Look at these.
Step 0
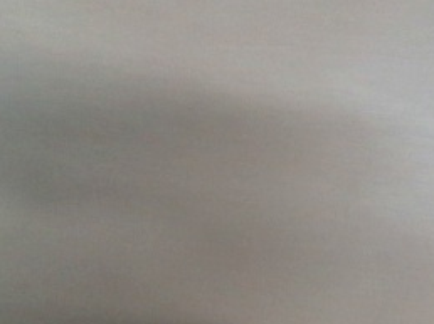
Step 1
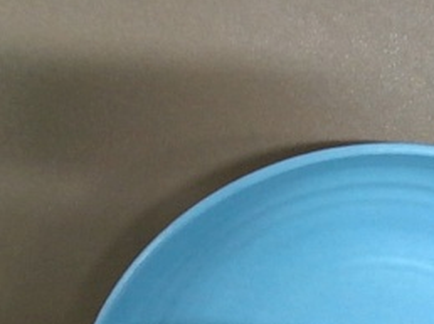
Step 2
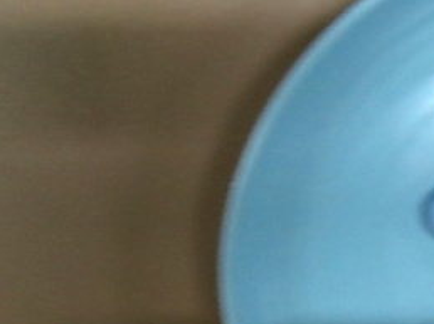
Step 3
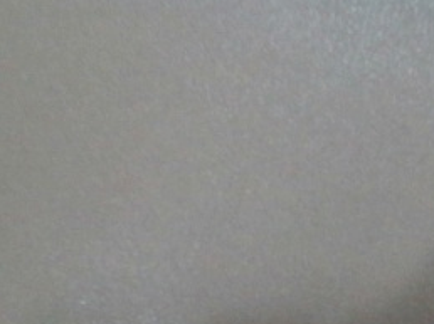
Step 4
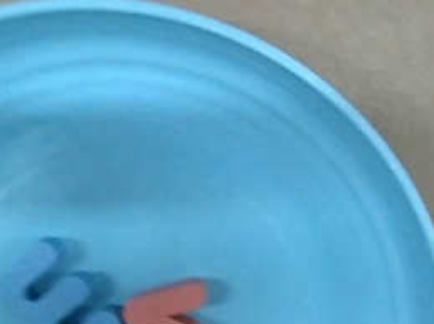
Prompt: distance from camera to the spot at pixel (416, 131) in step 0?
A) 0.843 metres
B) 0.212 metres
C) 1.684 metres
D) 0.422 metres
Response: B)

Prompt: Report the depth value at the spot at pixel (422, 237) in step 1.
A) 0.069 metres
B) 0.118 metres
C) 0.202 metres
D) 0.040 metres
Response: C)

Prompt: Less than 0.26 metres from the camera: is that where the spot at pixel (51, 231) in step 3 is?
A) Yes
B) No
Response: A)

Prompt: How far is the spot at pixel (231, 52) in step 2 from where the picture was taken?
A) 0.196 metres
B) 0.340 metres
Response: A)

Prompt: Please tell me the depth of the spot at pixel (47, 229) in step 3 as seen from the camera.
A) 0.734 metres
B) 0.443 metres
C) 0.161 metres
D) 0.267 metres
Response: C)

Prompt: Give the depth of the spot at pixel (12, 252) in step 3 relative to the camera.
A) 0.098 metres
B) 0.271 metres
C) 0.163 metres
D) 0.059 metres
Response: C)

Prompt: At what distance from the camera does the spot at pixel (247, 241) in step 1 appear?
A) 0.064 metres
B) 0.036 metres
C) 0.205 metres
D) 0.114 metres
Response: C)

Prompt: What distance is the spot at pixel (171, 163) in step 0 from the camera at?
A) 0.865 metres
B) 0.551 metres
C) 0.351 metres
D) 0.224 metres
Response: D)

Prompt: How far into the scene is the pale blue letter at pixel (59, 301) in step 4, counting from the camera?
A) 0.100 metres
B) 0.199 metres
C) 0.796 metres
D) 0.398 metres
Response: B)

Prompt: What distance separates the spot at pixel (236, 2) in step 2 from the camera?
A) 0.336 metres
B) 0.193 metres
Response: B)

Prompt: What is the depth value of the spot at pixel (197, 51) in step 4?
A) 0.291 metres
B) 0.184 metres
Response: B)

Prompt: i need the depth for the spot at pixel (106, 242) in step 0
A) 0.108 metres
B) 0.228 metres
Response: B)

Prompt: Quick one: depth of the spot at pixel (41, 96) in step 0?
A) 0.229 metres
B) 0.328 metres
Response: A)

